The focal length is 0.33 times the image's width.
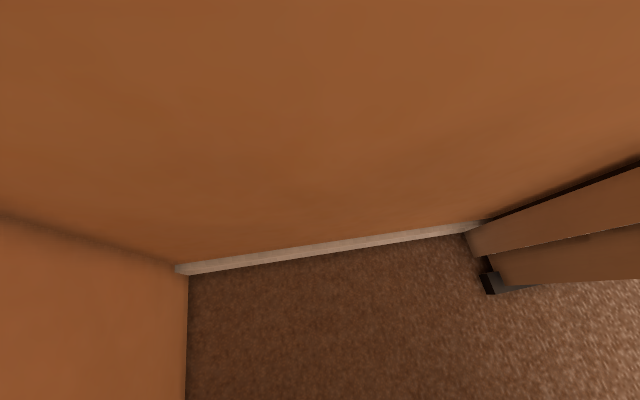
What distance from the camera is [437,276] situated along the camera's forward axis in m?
0.830

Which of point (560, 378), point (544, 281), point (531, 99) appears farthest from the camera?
point (560, 378)

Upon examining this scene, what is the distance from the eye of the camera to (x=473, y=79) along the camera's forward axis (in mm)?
189

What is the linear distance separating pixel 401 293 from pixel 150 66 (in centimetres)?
85.4

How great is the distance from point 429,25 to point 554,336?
115.0cm

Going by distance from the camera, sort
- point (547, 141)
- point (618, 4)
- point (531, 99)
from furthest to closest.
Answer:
point (547, 141) > point (531, 99) > point (618, 4)

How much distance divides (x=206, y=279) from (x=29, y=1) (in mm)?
752

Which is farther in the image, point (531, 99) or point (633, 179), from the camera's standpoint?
point (633, 179)

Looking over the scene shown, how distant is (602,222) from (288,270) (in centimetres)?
79.9

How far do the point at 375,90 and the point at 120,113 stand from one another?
18.4cm

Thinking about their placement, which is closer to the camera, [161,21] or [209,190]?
[161,21]

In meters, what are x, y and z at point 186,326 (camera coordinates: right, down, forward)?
(-0.388, 0.367, 0.674)

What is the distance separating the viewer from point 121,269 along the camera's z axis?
1.417ft

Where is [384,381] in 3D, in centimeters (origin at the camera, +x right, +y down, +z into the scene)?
(19.1, 53.8, 68.8)

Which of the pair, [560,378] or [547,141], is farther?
[560,378]

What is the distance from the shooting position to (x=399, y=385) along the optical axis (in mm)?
689

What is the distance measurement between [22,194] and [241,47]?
27.5 cm

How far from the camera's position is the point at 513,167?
1.295ft

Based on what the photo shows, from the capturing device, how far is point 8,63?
4.75 inches

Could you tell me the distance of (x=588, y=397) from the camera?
2.432 ft

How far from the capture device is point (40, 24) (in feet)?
0.355

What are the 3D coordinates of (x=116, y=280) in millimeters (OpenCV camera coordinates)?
(-365, 144, 416)

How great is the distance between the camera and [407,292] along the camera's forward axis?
795mm
